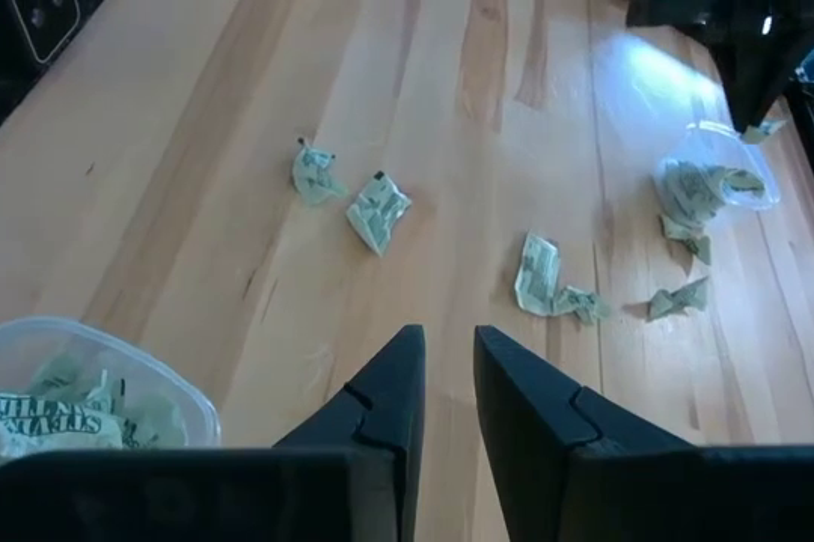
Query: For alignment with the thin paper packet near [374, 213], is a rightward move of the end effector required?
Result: no
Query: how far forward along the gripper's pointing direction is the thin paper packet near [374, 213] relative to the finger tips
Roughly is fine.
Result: 8 in
